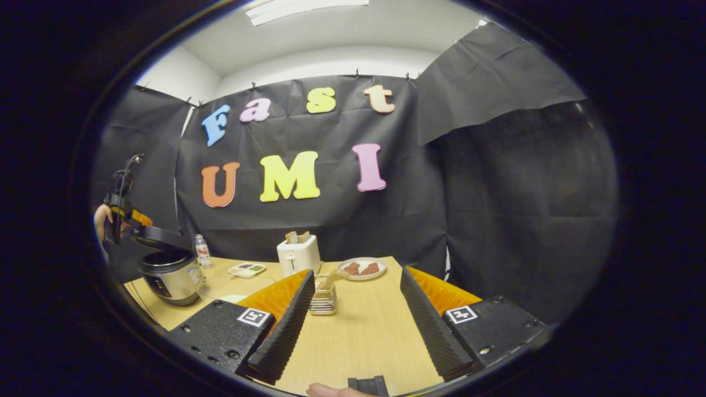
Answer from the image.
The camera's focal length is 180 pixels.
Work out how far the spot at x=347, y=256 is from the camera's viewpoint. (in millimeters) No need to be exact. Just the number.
915
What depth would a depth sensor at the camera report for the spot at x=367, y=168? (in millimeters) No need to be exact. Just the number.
899
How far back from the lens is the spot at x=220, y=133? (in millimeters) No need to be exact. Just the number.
840
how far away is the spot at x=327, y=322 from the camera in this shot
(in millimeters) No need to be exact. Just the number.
314
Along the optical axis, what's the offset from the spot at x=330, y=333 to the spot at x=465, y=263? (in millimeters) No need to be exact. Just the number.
455
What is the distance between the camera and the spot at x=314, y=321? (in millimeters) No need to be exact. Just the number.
316
